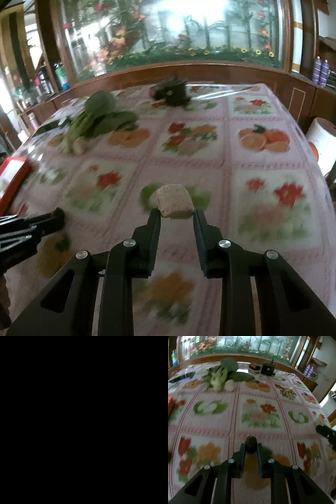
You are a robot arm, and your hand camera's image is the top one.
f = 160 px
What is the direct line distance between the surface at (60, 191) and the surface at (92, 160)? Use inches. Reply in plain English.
The surface at (92, 160) lies at a distance from the surface at (60, 191) of about 3.1 in.
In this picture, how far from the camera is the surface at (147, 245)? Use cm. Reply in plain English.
Seen from the camera, the surface at (147, 245) lies at a depth of 7.3 cm.
